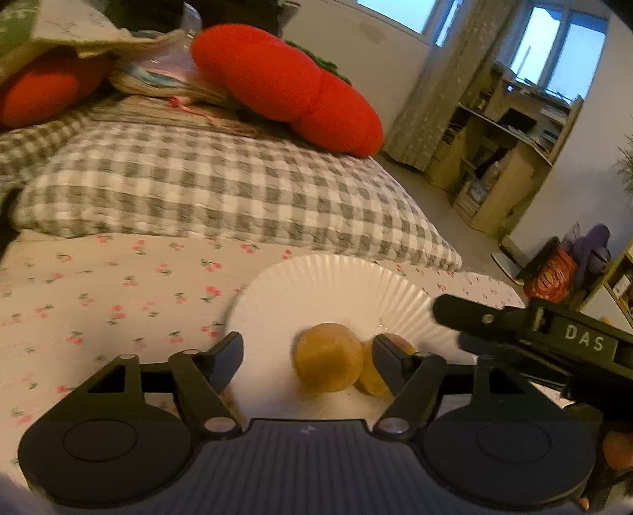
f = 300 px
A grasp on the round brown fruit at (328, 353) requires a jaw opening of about 5 cm.
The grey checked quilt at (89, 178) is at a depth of 21 cm.
